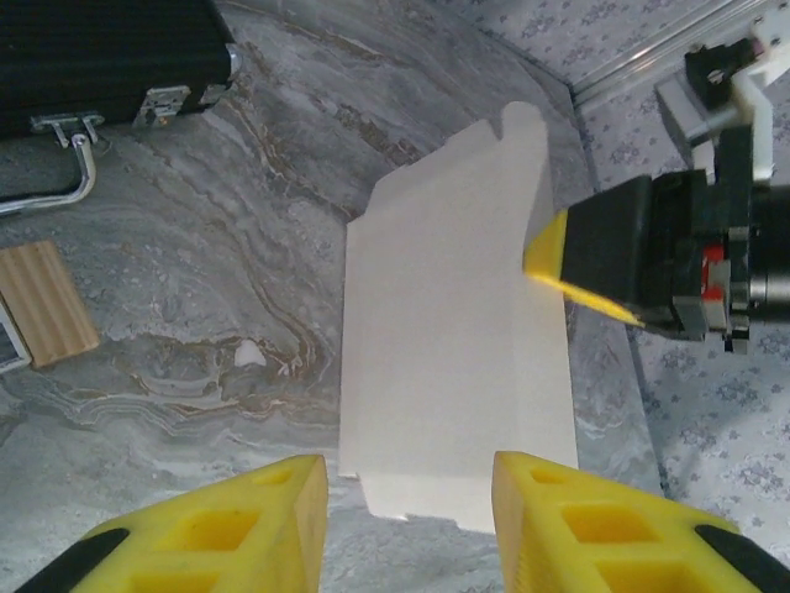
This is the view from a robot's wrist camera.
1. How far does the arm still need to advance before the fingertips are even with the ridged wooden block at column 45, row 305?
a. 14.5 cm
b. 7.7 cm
a
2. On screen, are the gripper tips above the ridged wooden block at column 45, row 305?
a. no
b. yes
a
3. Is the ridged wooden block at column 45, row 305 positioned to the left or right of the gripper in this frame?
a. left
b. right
a
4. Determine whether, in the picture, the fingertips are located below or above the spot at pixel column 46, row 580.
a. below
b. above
b
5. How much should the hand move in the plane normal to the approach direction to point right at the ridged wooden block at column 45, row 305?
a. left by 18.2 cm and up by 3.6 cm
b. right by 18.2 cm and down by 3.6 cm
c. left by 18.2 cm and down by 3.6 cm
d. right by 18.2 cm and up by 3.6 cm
c
